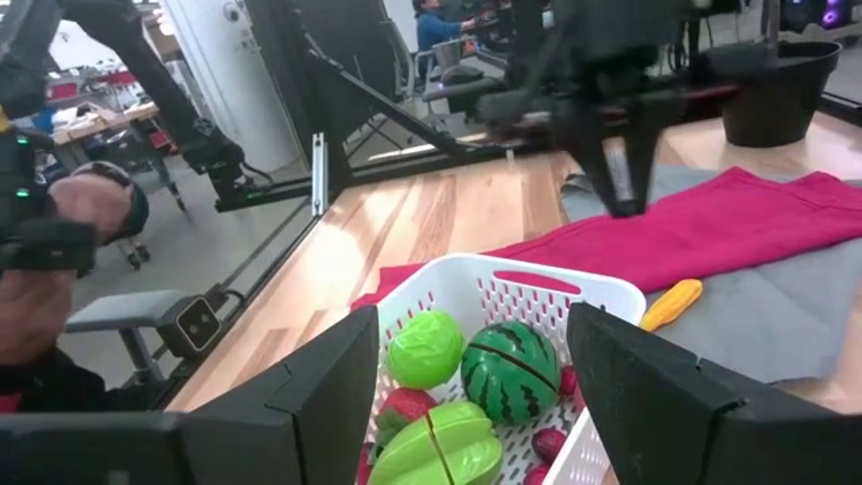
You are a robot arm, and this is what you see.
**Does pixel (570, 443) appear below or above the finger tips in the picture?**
below

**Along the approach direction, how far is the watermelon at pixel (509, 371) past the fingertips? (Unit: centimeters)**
about 11.6 centimeters

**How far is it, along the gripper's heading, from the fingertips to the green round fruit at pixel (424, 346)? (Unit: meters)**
about 0.131 meters

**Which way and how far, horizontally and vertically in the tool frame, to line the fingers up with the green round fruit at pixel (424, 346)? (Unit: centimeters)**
left by 1.6 centimeters; down by 9.5 centimeters

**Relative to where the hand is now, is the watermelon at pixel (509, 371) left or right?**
right

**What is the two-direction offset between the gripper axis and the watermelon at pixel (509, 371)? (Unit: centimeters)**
right by 3.4 centimeters; down by 10.1 centimeters

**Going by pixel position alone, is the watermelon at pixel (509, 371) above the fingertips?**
no

